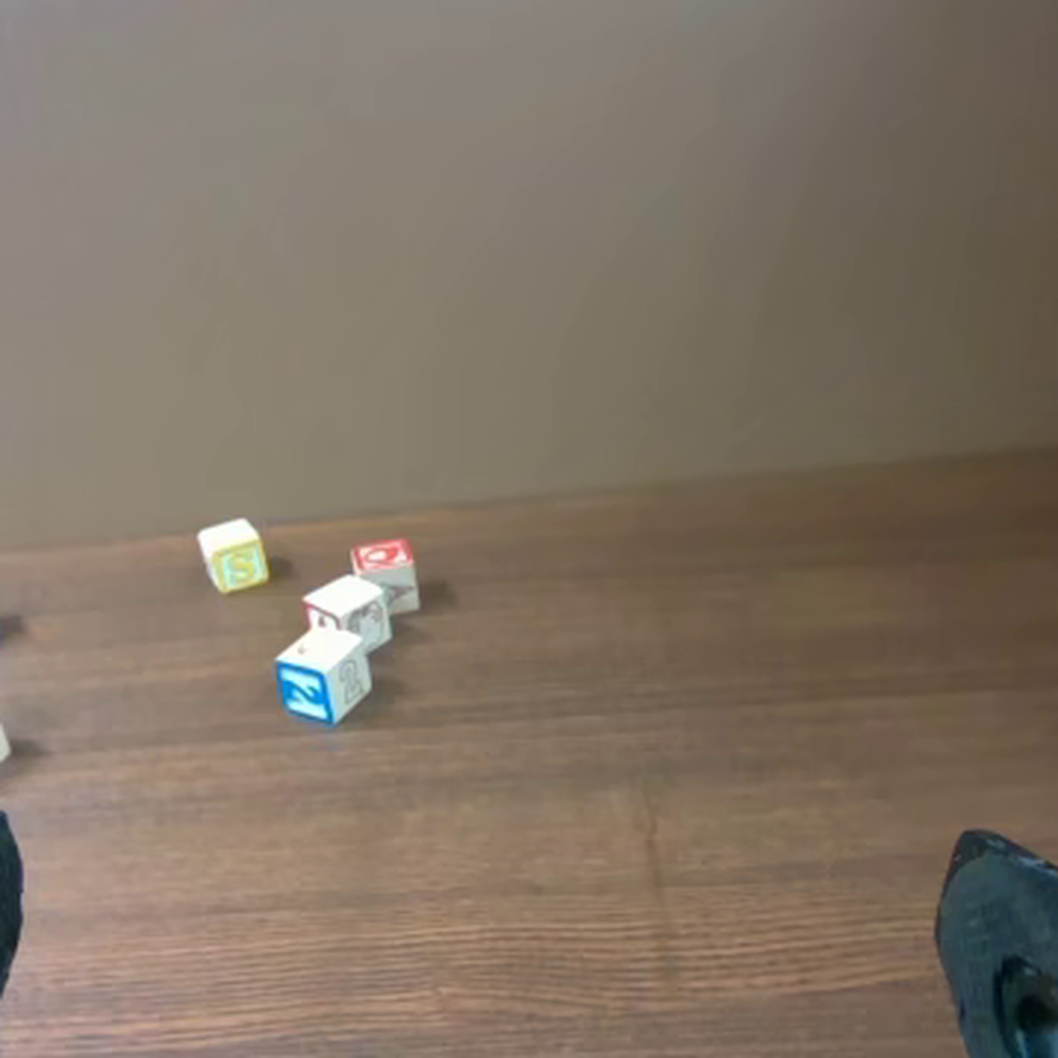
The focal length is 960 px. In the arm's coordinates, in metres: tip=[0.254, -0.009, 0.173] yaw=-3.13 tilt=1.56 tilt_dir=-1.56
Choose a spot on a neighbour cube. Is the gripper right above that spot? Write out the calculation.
Neighbour cube: at (322, 664)
Going straight down, the gripper lands: below the picture
Offset right in the picture ≈ -0.086 m
Offset up in the picture ≈ 0.292 m
Picture right, in the arm's axes = (cos(yaw), sin(yaw)) = (cos(-3.13), sin(-3.13)) = (-1.000, -0.012)
Picture up, in the arm's axes = (-sin(yaw), cos(yaw)) = (0.012, -1.000)
Move = offset right · picture right + offset up · picture up = -0.086 · (-1.000, -0.012) + 0.292 · (0.012, -1.000) = (0.090, -0.291) m
New position = tip + move = (0.254, -0.009) + (0.090, -0.291) = (0.344, -0.300) m
Distance to move = √(0.090² + (-0.291)²) = 0.305 m
Lined up (within 0.02 m)? 0.305 ≥ 0.02, so no
